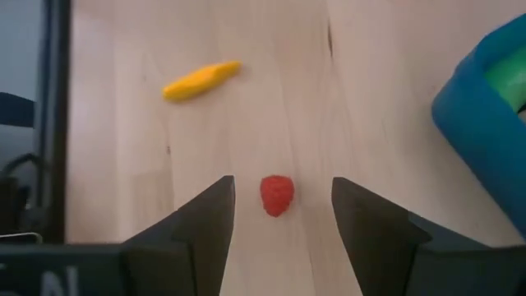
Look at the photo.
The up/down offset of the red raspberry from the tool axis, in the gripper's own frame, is 0.038 m down.
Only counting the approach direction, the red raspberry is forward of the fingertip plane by 0.060 m.
